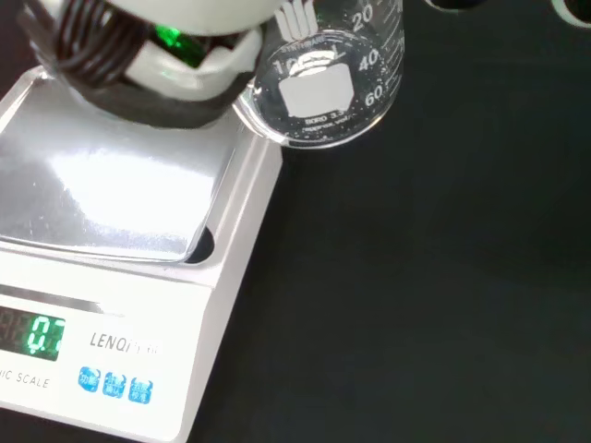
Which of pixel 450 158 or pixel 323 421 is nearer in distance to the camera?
pixel 323 421

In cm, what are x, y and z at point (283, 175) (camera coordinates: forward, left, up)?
(44.7, 1.1, 3.7)

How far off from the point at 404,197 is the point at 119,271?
0.690 feet

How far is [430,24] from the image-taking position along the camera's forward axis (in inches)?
21.21

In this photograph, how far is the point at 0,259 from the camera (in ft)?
1.136

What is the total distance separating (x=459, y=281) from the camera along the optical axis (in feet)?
1.243

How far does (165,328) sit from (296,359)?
3.42 inches

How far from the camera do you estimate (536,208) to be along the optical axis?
1.333ft

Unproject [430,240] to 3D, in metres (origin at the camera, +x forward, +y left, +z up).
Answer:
(0.399, -0.094, -0.013)

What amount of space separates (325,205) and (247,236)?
72 mm

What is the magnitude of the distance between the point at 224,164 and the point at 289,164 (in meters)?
0.087

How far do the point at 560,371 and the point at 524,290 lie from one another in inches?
2.17

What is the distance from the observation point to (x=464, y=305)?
36.9cm

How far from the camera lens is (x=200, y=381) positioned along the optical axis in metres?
0.337

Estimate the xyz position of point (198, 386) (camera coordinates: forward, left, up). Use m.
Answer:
(0.334, 0.059, -0.097)

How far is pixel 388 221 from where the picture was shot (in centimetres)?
41.2

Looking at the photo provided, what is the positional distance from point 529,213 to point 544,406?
13.7cm

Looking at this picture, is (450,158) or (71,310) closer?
(71,310)

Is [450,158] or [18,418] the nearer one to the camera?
[18,418]

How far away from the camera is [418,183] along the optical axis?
0.429 meters

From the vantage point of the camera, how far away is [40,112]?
0.413 m
